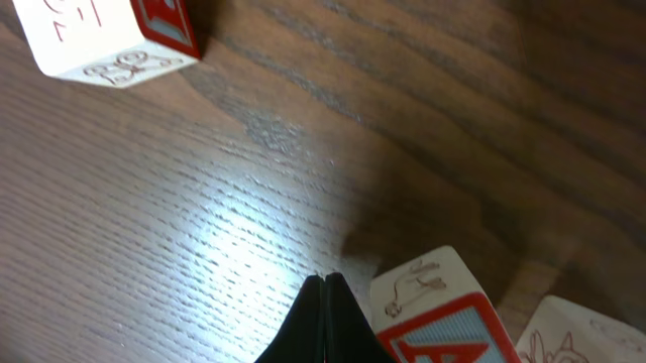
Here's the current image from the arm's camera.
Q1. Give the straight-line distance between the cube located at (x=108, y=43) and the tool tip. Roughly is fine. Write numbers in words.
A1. eighty-five millimetres

